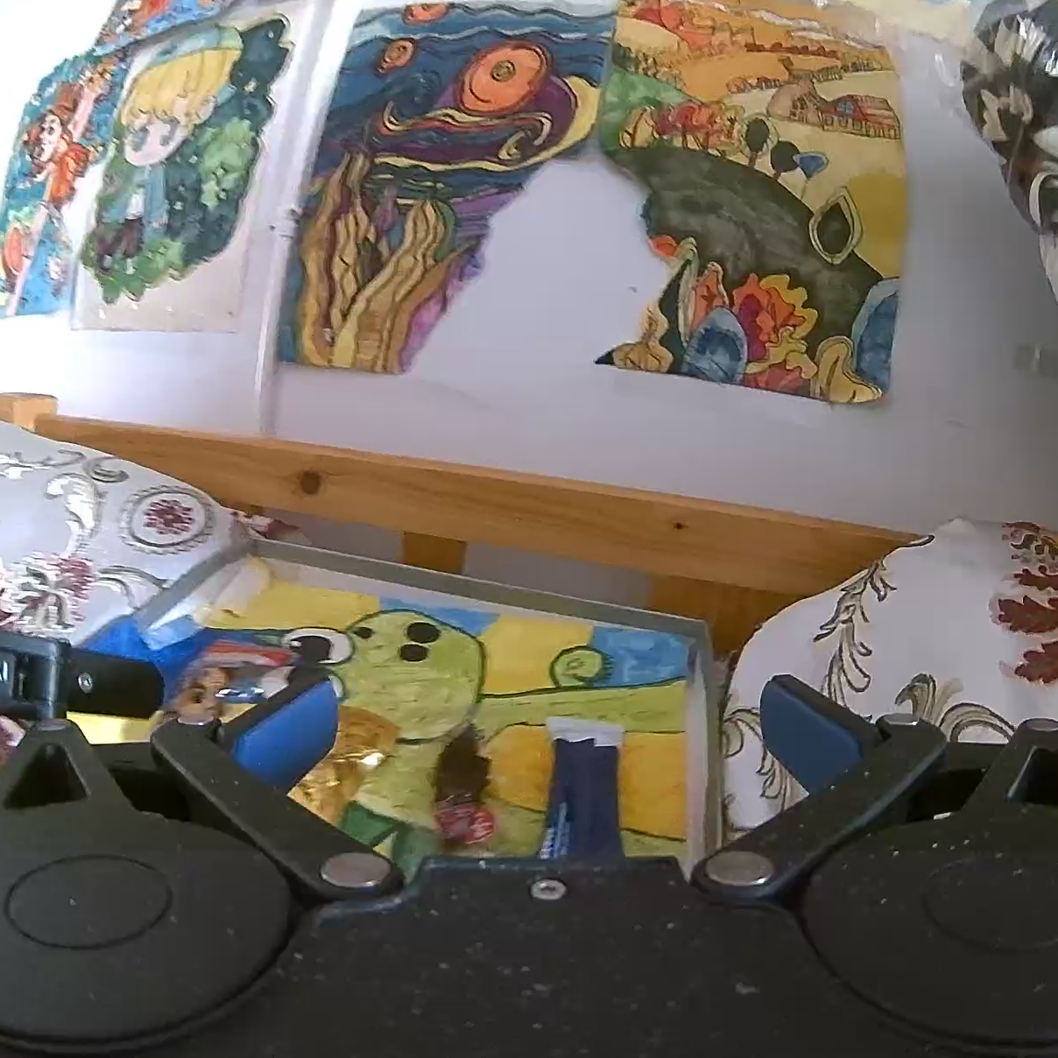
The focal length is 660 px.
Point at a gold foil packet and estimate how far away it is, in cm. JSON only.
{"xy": [354, 774], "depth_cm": 30.9}
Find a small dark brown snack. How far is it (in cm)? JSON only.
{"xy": [463, 787], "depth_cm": 30.1}
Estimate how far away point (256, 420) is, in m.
0.561
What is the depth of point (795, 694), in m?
0.113
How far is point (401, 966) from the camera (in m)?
0.043
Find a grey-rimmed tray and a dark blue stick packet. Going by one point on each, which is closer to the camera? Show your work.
Grey-rimmed tray: at (704, 665), depth ≈ 39.8 cm
Dark blue stick packet: at (586, 787), depth ≈ 28.9 cm
Compare the depths: 28.9 < 39.8
Answer: dark blue stick packet
